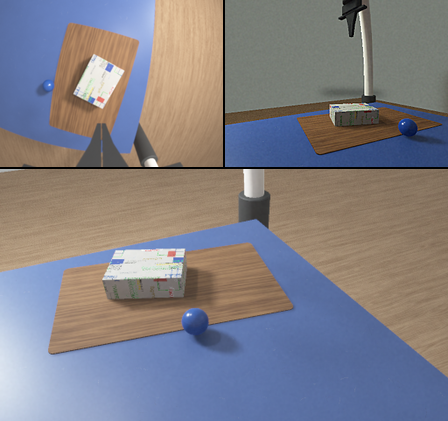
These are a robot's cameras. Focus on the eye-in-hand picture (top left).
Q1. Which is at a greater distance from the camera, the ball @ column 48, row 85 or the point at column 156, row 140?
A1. point at column 156, row 140

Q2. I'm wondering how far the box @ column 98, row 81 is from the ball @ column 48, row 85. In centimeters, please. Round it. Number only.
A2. 17

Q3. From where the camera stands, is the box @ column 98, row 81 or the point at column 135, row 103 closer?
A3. box @ column 98, row 81

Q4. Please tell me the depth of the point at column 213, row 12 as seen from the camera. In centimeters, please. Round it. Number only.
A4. 123

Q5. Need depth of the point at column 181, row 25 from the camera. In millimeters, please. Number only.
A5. 1262

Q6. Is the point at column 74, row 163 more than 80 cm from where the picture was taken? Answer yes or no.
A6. yes

